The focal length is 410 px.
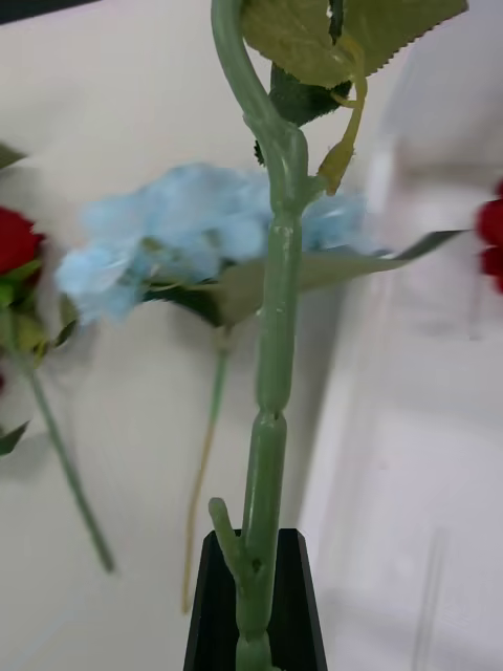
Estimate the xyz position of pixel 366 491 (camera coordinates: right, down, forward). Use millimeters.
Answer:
(70, 90, 239)

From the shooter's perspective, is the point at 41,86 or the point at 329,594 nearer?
the point at 329,594

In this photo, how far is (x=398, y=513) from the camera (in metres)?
0.230

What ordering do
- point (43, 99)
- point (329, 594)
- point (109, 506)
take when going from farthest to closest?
1. point (43, 99)
2. point (109, 506)
3. point (329, 594)

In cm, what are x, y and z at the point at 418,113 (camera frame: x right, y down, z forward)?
(11.5, -14.9, 27.2)

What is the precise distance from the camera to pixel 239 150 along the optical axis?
0.319m

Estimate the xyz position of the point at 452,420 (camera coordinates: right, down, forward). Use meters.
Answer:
(0.115, 0.047, 0.229)

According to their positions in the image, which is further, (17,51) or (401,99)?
(17,51)

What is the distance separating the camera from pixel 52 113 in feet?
1.346

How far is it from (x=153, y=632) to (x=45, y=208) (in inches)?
14.38

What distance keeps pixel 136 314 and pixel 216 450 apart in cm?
12.5

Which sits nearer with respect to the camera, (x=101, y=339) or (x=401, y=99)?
(x=401, y=99)

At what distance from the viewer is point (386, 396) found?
24.4cm

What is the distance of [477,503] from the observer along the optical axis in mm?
217

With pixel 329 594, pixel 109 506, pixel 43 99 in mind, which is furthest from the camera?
pixel 43 99

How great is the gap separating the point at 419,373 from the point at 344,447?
62 mm

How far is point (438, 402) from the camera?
23.3 cm

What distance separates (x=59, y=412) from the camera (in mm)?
339

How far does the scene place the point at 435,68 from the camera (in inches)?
10.77

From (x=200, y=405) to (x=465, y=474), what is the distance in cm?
16.9

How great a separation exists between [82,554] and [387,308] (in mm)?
282

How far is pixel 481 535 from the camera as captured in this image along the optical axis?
0.214 meters

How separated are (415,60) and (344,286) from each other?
16.6 centimetres
